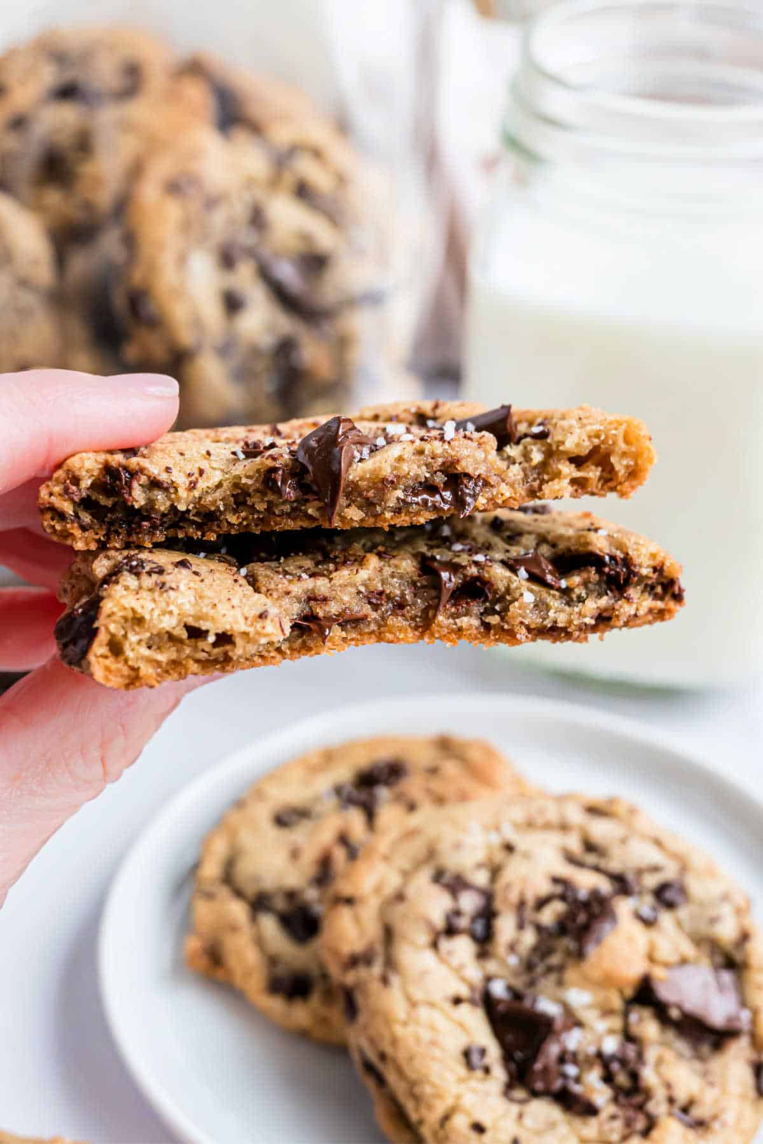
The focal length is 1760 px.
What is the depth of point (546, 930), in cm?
27.0
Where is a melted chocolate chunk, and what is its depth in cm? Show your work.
Pixel: (535, 1047)
Edges: (489, 980), (582, 1115)
Size in the image = sqrt((582 - 489)^2 + (1115 - 980)^2) = 164 px
Real size ≈ 2.4 cm
Distance = focal length * real size / size in the image = 1760 * 2.4 / 164 = 25.8 cm
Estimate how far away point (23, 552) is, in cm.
29.8
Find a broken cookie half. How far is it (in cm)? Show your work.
Pixel: (358, 593)
Edges: (61, 620), (678, 565)
Size in the image = sqrt((678 - 61)^2 + (620 - 565)^2) = 619 px
Real size ≈ 8.2 cm
Distance = focal length * real size / size in the image = 1760 * 8.2 / 619 = 23.3 cm
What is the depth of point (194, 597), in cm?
21.8
